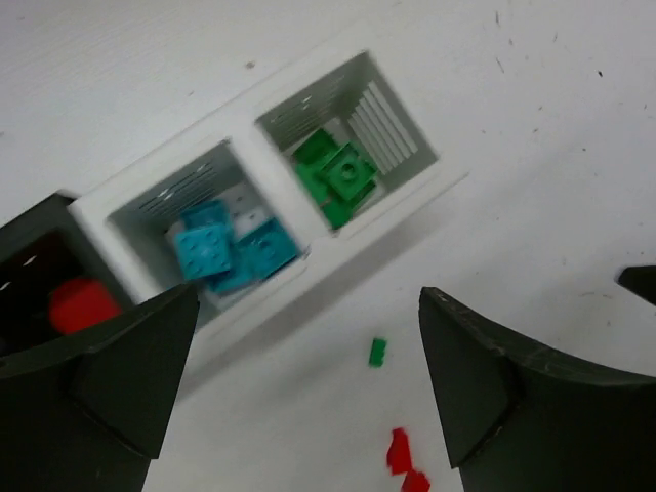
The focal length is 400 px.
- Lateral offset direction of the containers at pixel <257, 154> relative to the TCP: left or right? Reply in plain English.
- For alignment with the containers at pixel <257, 154>, the direction of travel is left.
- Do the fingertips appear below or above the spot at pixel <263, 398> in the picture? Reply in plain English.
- The fingertips appear above the spot at pixel <263, 398> in the picture.
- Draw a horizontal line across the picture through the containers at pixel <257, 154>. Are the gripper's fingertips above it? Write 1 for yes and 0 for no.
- 0.
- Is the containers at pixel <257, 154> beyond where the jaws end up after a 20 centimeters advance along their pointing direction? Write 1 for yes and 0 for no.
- 0
